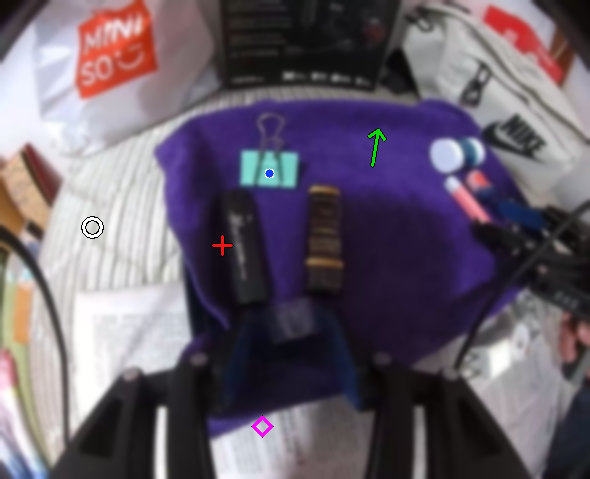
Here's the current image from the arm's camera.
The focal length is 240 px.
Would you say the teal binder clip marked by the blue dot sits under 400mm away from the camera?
yes
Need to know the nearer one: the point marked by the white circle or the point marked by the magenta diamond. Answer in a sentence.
Of the point marked by the white circle and the point marked by the magenta diamond, the shallower in depth is the point marked by the magenta diamond.
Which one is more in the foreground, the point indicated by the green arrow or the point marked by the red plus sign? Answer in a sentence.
In this photo, of the point indicated by the green arrow and the point marked by the red plus sign, the one closer to the camera is the point marked by the red plus sign.
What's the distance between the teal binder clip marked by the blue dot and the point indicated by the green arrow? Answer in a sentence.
The straight-line distance between the teal binder clip marked by the blue dot and the point indicated by the green arrow is 129mm.
